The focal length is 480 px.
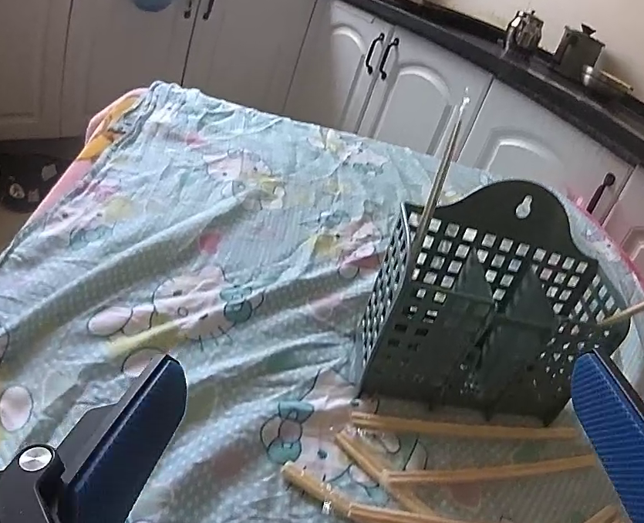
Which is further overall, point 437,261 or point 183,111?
point 183,111

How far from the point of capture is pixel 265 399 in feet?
0.998

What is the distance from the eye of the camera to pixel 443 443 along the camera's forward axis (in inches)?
12.20

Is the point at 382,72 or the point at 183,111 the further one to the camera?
the point at 382,72

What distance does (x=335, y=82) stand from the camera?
144.3 centimetres

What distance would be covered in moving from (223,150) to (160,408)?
1.626 feet

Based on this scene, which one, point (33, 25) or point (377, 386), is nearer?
point (377, 386)

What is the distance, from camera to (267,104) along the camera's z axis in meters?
1.672

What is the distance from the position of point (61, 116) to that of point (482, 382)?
4.822 ft

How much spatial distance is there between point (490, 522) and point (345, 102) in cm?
133.4

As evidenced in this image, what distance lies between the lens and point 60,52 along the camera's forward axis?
46.04 inches

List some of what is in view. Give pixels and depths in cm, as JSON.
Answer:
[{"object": "dark green slotted utensil holder", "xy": [489, 305], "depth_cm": 27.8}, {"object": "cloth-covered table", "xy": [157, 235], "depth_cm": 39.0}]

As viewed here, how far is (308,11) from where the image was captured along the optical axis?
1.482 meters

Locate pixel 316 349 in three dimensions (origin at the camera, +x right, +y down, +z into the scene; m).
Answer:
(-0.005, 0.065, 0.353)

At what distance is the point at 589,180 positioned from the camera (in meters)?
0.793

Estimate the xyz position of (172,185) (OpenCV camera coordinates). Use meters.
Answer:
(-0.155, -0.076, 0.471)

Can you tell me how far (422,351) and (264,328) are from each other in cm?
12.0

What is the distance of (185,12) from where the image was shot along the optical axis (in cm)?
128.7
